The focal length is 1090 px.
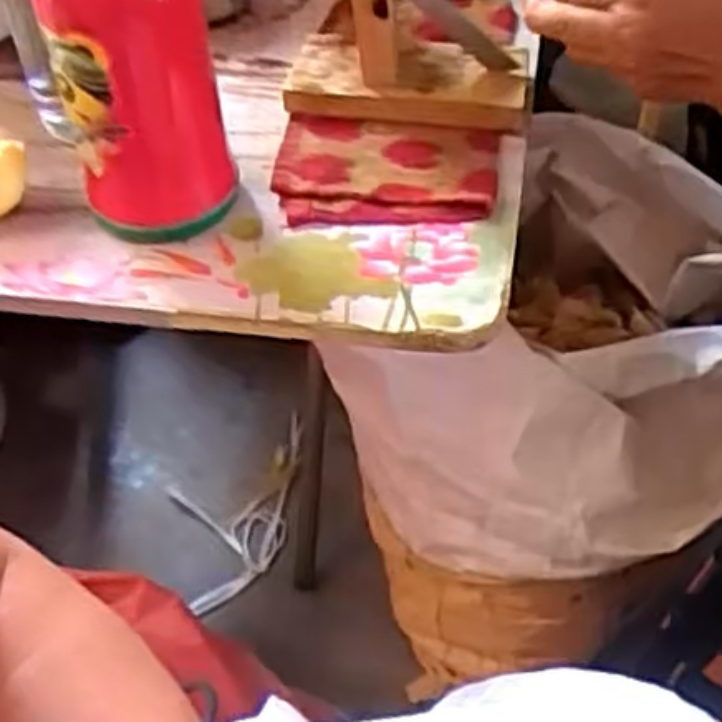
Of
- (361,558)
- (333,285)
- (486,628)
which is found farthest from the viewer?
(361,558)

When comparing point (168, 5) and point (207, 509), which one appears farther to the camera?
point (207, 509)

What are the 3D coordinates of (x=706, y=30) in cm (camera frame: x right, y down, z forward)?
(18.1, -17.4, 56.2)

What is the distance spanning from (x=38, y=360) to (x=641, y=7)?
0.846 meters

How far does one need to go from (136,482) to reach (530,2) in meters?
0.681

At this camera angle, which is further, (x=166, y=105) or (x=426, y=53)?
(x=426, y=53)

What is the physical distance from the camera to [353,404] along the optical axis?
79.2 cm

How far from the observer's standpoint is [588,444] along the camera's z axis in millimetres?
725

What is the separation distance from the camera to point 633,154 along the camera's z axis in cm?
84.5

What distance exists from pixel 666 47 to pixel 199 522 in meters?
0.670

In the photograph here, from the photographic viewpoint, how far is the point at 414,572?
2.872 feet

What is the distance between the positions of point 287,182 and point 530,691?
0.313m

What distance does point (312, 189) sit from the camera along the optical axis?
0.638 metres

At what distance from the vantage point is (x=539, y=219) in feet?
2.953

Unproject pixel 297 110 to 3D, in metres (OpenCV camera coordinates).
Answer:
(-0.038, -0.155, 0.682)

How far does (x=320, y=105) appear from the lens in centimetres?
68.1

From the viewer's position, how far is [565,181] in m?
0.864

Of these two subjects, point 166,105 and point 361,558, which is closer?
point 166,105

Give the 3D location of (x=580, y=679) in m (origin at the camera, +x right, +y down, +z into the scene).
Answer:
(0.106, 0.155, 0.522)

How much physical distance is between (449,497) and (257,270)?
25.4 centimetres

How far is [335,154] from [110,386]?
0.603 metres

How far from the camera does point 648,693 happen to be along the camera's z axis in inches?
19.36

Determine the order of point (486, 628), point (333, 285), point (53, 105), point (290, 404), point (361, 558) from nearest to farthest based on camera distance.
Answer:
1. point (333, 285)
2. point (53, 105)
3. point (486, 628)
4. point (361, 558)
5. point (290, 404)
